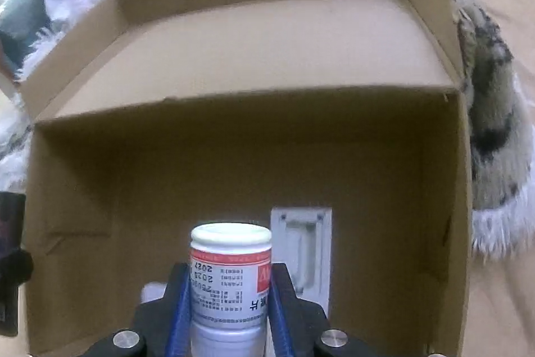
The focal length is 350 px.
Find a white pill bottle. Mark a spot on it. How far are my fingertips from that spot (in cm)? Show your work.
Where the fingertips would meet: at (228, 283), depth ≈ 12.9 cm
White pill bottle: at (231, 298), depth ≈ 10.1 cm
Ahead = object depth − fingertip depth = 10.1 − 12.9 = -2.8 cm
Right of the fingertips ≈ 0.0 cm
Down from the fingertips ≈ -0.3 cm
Distance = √(ahead² + right² + down²) = √((-2.8)² + 0.0² + (-0.3)²) = 2.8 cm
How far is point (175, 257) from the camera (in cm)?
27.4
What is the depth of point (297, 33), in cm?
19.9
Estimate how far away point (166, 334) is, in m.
0.08
